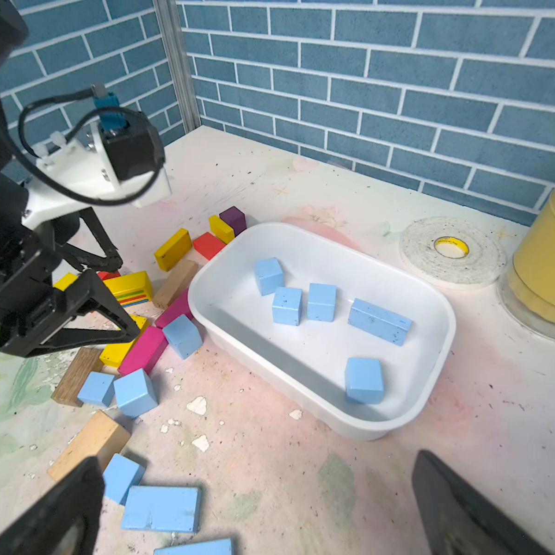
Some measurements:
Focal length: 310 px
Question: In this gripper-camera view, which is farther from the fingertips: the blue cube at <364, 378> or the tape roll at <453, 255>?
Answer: the tape roll

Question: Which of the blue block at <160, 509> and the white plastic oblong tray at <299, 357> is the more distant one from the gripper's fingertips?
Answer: the white plastic oblong tray

